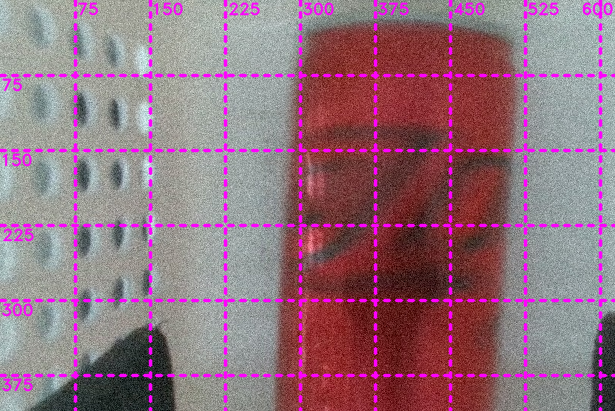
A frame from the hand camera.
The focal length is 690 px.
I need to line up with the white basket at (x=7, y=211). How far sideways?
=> 7.3 centimetres to the left, approximately.
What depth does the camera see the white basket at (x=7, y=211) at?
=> 13.6 centimetres or so.
